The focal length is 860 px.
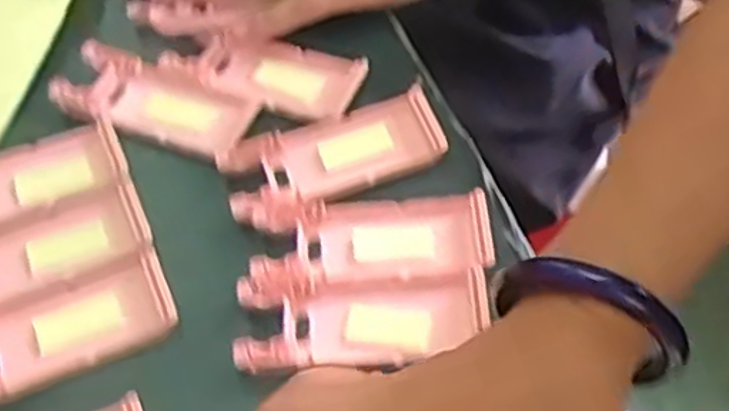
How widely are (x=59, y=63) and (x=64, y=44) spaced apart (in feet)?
0.036

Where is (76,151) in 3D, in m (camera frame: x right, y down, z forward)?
(-0.141, -0.026, 0.424)

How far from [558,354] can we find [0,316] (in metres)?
0.239

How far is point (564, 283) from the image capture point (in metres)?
0.290

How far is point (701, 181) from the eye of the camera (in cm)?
29.3

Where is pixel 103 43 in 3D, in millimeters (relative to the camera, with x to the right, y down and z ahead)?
(-138, -85, 456)

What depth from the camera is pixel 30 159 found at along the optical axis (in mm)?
421

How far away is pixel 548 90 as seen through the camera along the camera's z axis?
24.36 inches

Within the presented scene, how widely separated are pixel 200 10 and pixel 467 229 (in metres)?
0.194

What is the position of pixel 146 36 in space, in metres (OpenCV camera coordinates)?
(-0.119, -0.092, 0.473)

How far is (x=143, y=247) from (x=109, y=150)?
6.3 centimetres

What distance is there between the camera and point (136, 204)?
40.1cm

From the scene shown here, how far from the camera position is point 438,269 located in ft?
1.237

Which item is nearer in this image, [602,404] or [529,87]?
[602,404]

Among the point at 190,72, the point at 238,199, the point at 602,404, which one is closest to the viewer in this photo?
the point at 602,404

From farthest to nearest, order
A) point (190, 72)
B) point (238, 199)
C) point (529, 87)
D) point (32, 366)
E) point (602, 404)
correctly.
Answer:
point (529, 87)
point (190, 72)
point (238, 199)
point (32, 366)
point (602, 404)

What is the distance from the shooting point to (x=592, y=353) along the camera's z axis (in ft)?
0.907

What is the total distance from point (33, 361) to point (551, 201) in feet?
1.493

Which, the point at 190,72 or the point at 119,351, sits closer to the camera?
the point at 119,351

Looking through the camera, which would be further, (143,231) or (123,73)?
(123,73)

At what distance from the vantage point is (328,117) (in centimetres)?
42.4

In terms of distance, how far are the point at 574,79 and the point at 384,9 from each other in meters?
0.219

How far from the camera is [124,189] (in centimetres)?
40.7
